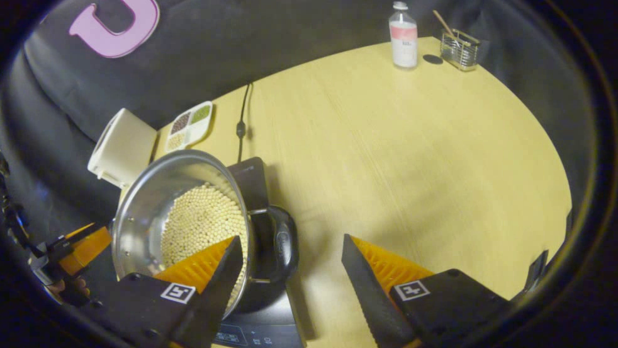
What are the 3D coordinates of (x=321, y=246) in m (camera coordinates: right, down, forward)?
(0.018, 0.112, 0.260)

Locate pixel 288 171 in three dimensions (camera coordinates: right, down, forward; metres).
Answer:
(-0.034, -0.004, 0.333)

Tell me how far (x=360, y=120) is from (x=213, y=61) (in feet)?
1.299

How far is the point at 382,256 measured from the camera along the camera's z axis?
0.115 metres

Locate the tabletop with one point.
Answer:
[391,149]

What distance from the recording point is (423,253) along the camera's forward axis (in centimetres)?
21.7

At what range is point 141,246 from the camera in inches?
8.89

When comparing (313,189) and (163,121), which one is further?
(163,121)

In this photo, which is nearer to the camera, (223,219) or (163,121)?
(223,219)

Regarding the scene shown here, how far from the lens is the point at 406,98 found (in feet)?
1.135

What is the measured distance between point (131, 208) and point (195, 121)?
0.309 meters

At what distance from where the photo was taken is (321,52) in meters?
0.468

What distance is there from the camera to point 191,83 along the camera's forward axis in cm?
42.5

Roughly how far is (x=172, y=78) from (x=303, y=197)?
48.3cm

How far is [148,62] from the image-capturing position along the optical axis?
0.308 m

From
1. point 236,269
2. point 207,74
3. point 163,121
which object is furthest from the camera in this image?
point 163,121

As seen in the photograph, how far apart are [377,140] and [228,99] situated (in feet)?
1.372

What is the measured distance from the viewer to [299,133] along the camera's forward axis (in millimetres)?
370
